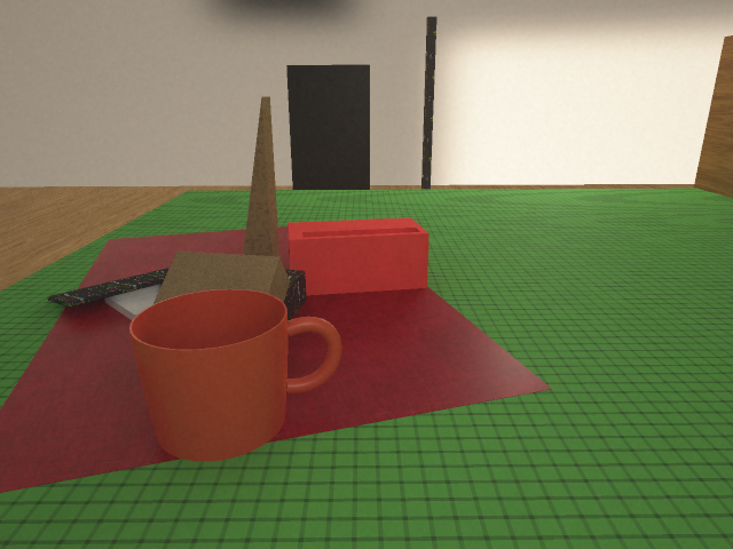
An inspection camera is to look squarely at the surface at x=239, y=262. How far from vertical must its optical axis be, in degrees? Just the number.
36
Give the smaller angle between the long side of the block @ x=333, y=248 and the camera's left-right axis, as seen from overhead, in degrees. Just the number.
10
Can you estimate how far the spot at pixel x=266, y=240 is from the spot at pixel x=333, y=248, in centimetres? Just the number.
9
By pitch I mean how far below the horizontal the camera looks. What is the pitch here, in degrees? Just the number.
19
